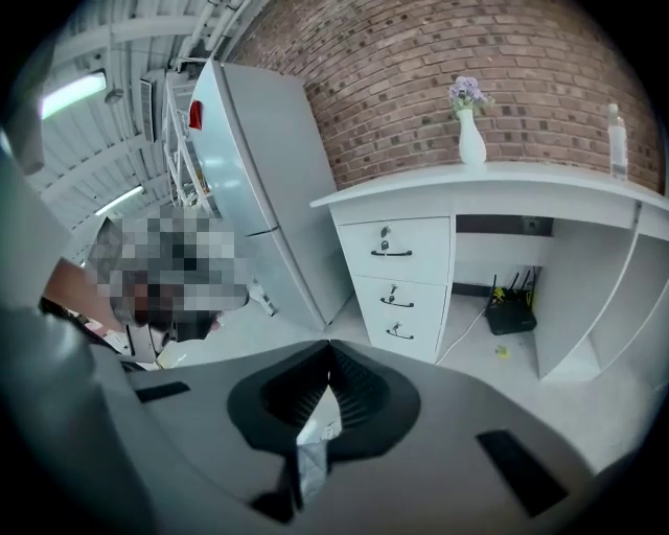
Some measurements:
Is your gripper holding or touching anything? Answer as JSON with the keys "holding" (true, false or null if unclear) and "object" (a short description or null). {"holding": true, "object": "a crinkled, silvery-white item that looks like a wrapper or packet"}
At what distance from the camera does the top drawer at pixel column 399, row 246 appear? The distance from the camera to the top drawer at pixel column 399, row 246 is 39.3 cm.
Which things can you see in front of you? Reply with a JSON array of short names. ["fridge", "white desk with drawers", "vase with purple flowers", "clear bottle", "black router with antennas", "white cable", "brick wall", "ceiling lights", "person", "gripper"]
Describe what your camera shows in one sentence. A fisheye view over a gripper shows a white desk with three drawers against a brick wall, with a vase of purple flowers and a clear bottle on top, a black router underneath, and a fridge and a partly pixelated person to the left.
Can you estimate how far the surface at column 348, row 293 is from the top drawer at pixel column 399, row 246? The Euclidean distance from the top drawer at pixel column 399, row 246 to the surface at column 348, row 293 measures 75.9 cm.
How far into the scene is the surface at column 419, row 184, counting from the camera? The distance between the lens and the surface at column 419, row 184 is 24.1 cm.
